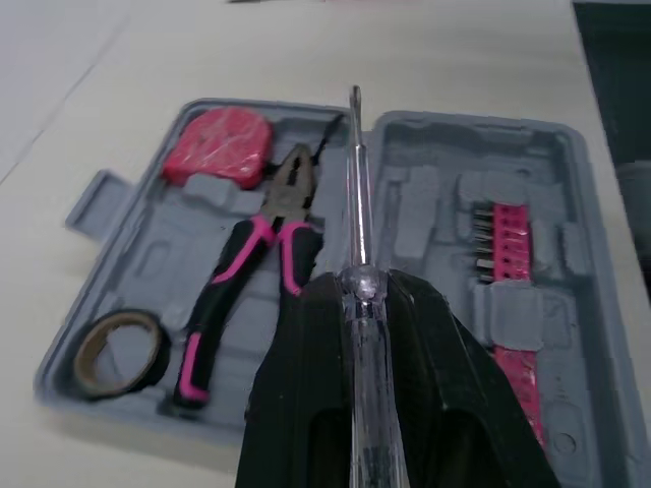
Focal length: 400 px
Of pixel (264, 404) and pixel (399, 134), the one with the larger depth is pixel (399, 134).
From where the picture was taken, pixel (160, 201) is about 23.3 centimetres away.
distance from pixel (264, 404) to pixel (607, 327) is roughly 17.3 centimetres
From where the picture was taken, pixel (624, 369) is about 16.2 centimetres away.
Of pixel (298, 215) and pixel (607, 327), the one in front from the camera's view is pixel (607, 327).
